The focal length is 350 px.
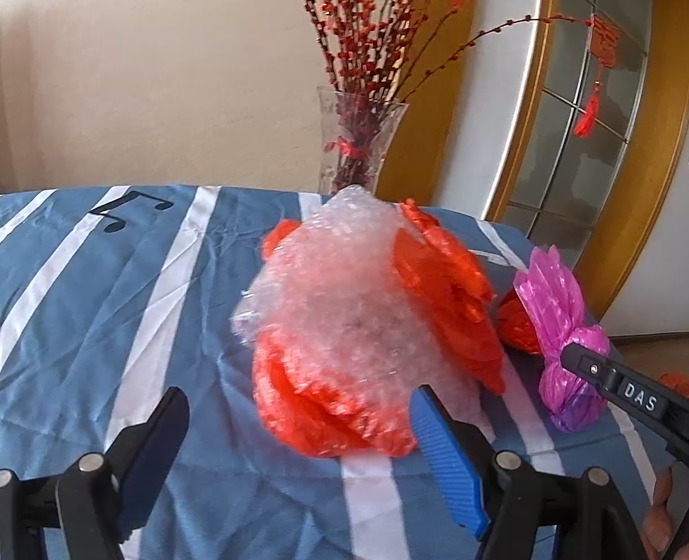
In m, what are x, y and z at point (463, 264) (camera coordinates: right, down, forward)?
(0.082, -0.011, 0.230)

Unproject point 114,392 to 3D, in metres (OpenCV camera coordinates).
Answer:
(-0.136, 0.066, 0.166)

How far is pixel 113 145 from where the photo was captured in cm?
67.3

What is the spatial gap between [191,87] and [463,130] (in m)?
0.670

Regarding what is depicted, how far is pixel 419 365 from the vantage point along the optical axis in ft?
0.550

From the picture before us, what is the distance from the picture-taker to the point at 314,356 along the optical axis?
0.160 m

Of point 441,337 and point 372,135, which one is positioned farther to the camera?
point 372,135

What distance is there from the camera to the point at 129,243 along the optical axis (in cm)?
29.1

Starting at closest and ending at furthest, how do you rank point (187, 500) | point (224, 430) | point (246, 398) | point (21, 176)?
1. point (187, 500)
2. point (224, 430)
3. point (246, 398)
4. point (21, 176)

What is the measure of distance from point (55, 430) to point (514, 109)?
3.497 feet

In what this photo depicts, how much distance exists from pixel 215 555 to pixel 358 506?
76 mm

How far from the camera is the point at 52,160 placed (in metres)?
0.640

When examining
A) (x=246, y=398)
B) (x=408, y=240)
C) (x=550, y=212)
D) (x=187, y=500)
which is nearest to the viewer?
(x=187, y=500)

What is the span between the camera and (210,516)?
0.418 feet

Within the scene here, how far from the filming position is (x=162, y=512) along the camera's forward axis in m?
0.121

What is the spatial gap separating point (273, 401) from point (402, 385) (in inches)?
2.50

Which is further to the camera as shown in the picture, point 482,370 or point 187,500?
point 482,370

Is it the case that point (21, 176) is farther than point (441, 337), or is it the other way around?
point (21, 176)

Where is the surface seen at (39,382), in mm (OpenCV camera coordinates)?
(-193, 63, 151)

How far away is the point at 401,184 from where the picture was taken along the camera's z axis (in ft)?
2.841

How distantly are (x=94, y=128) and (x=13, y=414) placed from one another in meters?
0.796

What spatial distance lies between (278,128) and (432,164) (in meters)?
0.392

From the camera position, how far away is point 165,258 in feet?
0.929
